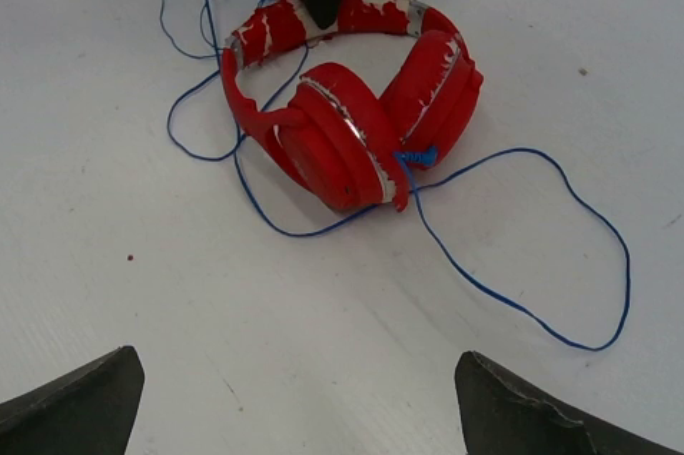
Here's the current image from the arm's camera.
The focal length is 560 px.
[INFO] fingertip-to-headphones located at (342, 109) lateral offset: 1.6 cm to the right
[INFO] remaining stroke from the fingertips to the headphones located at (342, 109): 18.2 cm
